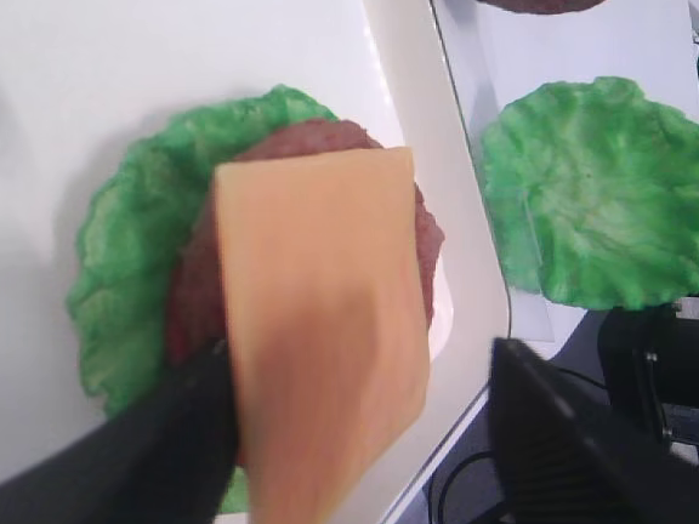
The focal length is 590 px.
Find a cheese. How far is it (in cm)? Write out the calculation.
Pixel: (327, 315)
Edge pixels: (311, 157), (345, 496)
Apparent size = √((345 − 311)² + (496 − 157)²) = 341 px
Real size ≈ 7.4 cm
Distance from the camera = focal length × real size / apparent size = 590 × 7.4 / 341 = 12.8 cm
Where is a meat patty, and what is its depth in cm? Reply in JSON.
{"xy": [194, 309], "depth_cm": 13.2}
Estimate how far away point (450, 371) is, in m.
0.260
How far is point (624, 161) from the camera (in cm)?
25.8
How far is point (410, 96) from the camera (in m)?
0.236
